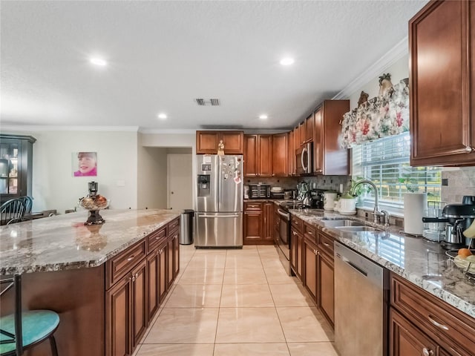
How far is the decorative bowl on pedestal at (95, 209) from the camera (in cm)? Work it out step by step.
Edge pixels: (97, 194), (97, 224)
True size ~ 27.3 cm
Size in pixels = 224 - 194 = 30 px
Focal length ~ 230 px
Distance from the camera = focal length * true size / size in pixels = 230 * 27.3 / 30 = 209.3 cm
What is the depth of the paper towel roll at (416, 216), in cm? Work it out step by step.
Edge pixels: (415, 192), (415, 236)
True size ~ 30.4 cm
Size in pixels = 236 - 192 = 44 px
Distance from the camera = focal length * true size / size in pixels = 230 * 30.4 / 44 = 158.9 cm
